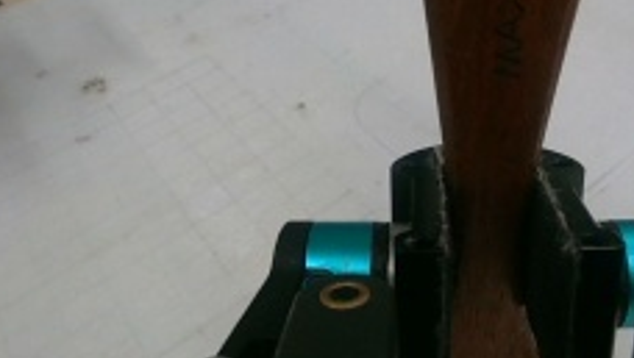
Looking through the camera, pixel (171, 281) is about 298 millimetres away.
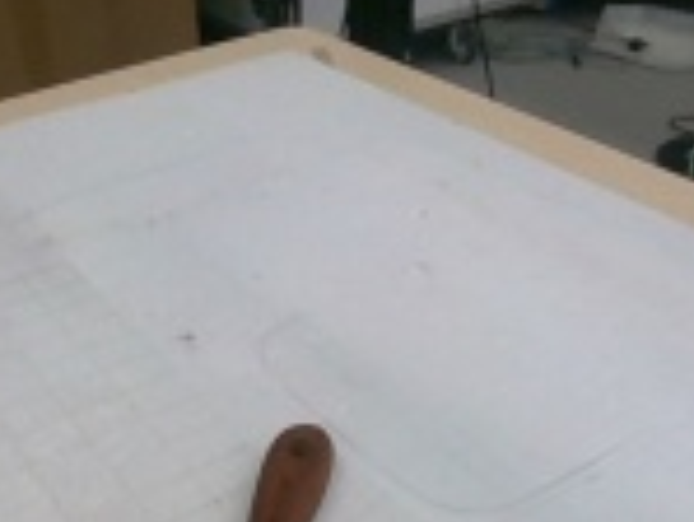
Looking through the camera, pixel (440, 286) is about 470 millimetres away.
